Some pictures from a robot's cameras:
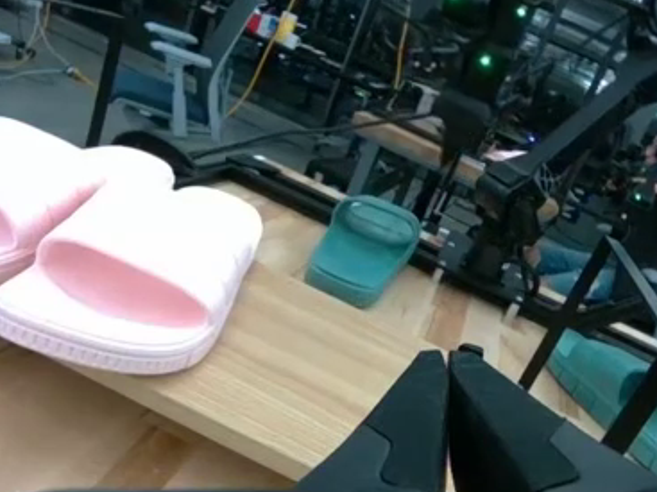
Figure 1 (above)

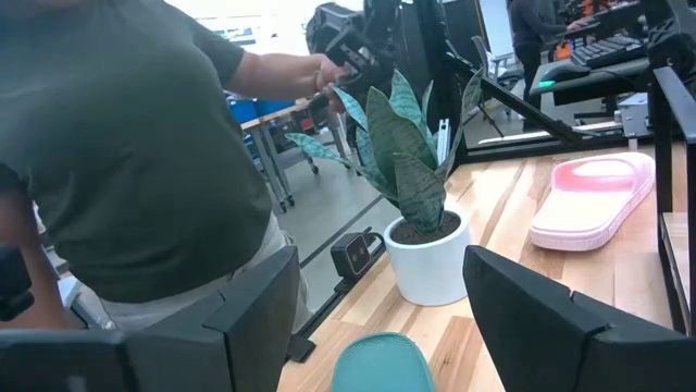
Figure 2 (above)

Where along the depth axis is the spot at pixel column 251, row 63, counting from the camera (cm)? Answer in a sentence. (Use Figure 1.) In camera coordinates, the spot at pixel column 251, row 63 has a depth of 354.0 cm.
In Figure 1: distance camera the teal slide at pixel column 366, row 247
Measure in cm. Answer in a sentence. The teal slide at pixel column 366, row 247 has a depth from the camera of 61.6 cm.
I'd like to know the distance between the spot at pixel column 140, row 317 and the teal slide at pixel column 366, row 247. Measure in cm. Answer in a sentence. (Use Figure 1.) A straight line from the spot at pixel column 140, row 317 to the teal slide at pixel column 366, row 247 would be 34.3 cm long.
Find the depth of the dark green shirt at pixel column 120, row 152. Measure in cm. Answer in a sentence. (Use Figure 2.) The camera sees the dark green shirt at pixel column 120, row 152 at a depth of 41.1 cm.
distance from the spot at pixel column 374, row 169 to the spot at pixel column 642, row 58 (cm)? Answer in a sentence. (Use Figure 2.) From the spot at pixel column 374, row 169 to the spot at pixel column 642, row 58 it is 100.6 cm.
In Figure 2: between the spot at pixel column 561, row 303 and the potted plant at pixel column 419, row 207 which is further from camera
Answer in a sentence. Of the two, the spot at pixel column 561, row 303 and the potted plant at pixel column 419, row 207, the farther is the potted plant at pixel column 419, row 207.
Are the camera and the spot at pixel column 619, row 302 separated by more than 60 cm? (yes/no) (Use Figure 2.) No
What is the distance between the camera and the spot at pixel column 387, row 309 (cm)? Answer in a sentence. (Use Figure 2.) The estimated depth of the spot at pixel column 387, row 309 from the camera is 40.1 cm.
